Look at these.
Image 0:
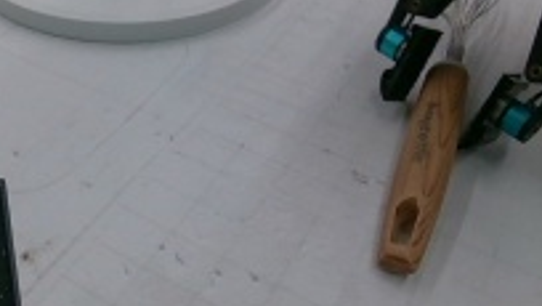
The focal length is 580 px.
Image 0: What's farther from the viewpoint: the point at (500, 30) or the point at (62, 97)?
point at (500, 30)
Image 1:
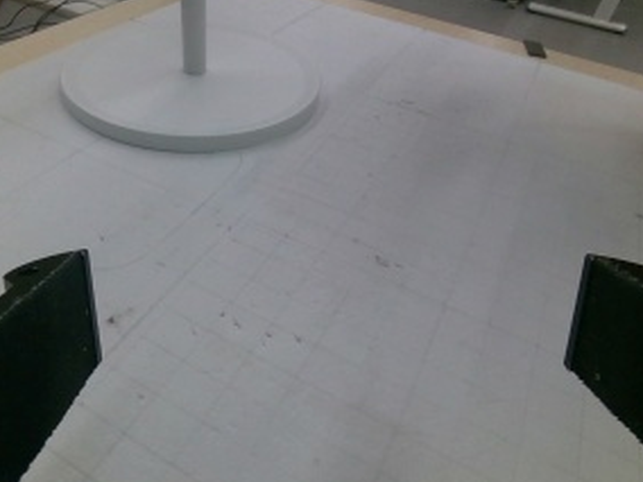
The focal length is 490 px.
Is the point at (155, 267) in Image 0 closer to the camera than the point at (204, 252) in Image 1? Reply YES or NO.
YES
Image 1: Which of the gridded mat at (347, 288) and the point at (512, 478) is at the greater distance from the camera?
gridded mat at (347, 288)
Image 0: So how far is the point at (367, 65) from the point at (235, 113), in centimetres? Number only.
9
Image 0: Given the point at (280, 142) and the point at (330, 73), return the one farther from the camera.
point at (330, 73)
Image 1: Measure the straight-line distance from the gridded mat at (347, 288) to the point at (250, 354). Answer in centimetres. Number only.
7
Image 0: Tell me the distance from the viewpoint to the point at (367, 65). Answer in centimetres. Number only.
33
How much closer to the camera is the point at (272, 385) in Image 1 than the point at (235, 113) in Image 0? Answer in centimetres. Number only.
8
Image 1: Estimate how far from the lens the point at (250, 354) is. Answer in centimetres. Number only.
23
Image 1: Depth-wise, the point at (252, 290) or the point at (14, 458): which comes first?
point at (14, 458)
